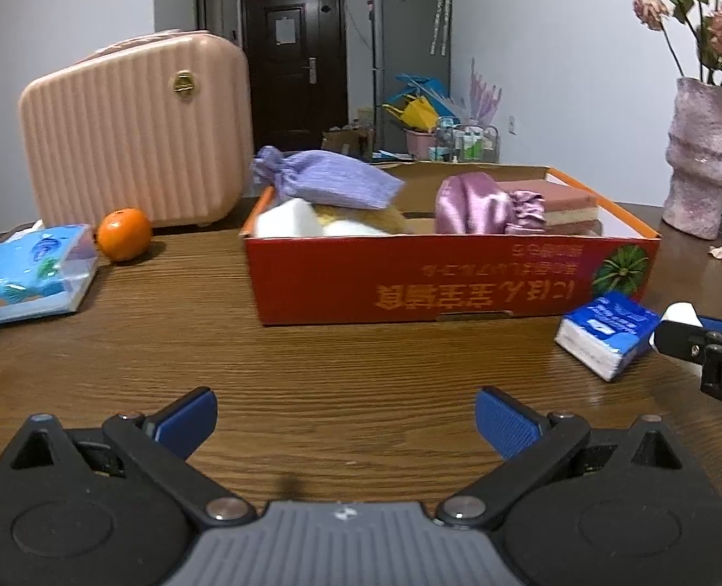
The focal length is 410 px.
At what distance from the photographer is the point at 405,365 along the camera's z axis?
0.844 feet

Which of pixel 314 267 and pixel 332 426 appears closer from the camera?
pixel 332 426

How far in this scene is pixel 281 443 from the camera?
7.97 inches

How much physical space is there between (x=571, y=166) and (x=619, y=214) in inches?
43.37

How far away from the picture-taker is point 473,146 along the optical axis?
1795 millimetres

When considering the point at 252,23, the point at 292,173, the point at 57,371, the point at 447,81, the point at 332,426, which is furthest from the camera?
the point at 252,23

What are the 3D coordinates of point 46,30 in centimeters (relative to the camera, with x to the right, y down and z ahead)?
(-223.1, -189.0, 176.2)

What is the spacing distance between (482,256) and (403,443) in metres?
0.135

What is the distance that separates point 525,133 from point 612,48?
0.717m

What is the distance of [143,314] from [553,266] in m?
0.328

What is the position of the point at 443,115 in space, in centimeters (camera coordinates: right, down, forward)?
(51.2, -108.5, 228.7)

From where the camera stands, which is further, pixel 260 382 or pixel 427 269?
pixel 427 269

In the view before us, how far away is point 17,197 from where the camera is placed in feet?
7.782

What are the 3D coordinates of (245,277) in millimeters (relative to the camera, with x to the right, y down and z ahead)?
(-105, -14, 360)

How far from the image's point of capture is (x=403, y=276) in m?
0.273

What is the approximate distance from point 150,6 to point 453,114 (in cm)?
206.9

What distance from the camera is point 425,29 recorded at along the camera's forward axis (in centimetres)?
246.2

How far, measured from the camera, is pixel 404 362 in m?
0.259

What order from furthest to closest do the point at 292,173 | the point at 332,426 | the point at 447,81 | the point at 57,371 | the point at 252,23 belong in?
1. the point at 252,23
2. the point at 447,81
3. the point at 292,173
4. the point at 57,371
5. the point at 332,426

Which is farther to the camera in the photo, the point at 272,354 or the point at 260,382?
the point at 272,354

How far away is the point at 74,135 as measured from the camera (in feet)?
1.235

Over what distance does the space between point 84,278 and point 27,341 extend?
94mm

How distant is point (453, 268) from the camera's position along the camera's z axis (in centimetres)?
27.1
